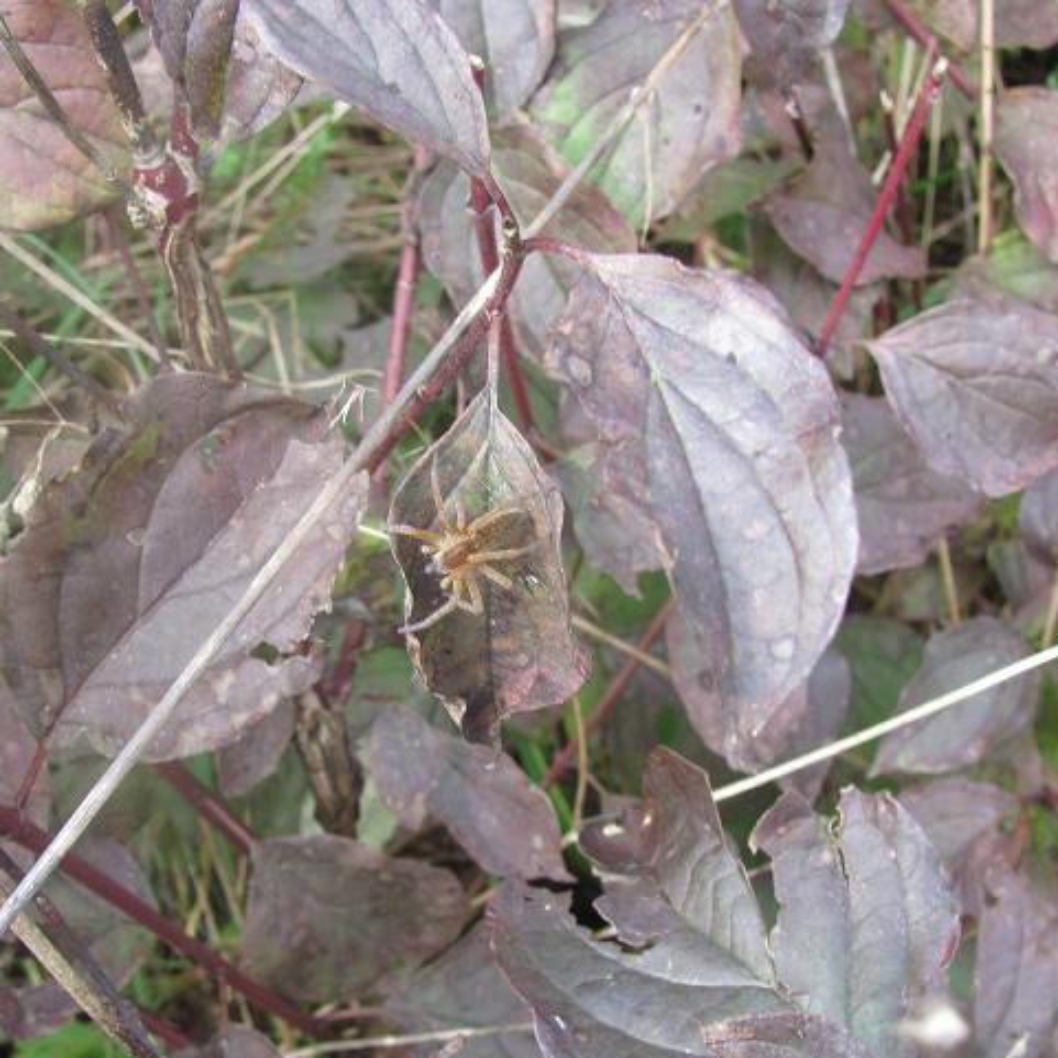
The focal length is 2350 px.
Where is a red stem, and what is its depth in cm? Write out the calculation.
Location: (885, 196)
Endpoints: (819, 353), (944, 60)
Size in pixels = sqrt((944 - 819)^2 + (353 - 60)^2) = 319 px
Physical size ≈ 5.8 cm
Depth = focal length * physical size / size in pixels = 2350 * 5.8 / 319 = 42.7 cm
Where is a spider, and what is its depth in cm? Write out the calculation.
Location: (465, 553)
Endpoints: (436, 623), (476, 458)
Size in pixels = sqrt((476 - 436)^2 + (623 - 458)^2) = 170 px
Physical size ≈ 2.4 cm
Depth = focal length * physical size / size in pixels = 2350 * 2.4 / 170 = 33.2 cm
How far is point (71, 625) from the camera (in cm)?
36.3
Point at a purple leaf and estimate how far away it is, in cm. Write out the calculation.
Location: (724, 467)
Endpoints: (649, 256), (795, 687)
Size in pixels = sqrt((795 - 649)^2 + (687 - 256)^2) = 455 px
Physical size ≈ 6.7 cm
Depth = focal length * physical size / size in pixels = 2350 * 6.7 / 455 = 34.6 cm
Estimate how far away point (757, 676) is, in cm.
34.6
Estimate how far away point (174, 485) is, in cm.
35.7
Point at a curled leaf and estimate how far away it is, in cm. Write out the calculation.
Location: (487, 572)
Endpoints: (469, 405), (491, 740)
Size in pixels = sqrt((491 - 469)^2 + (740 - 405)^2) = 336 px
Physical size ≈ 4.8 cm
Depth = focal length * physical size / size in pixels = 2350 * 4.8 / 336 = 33.6 cm
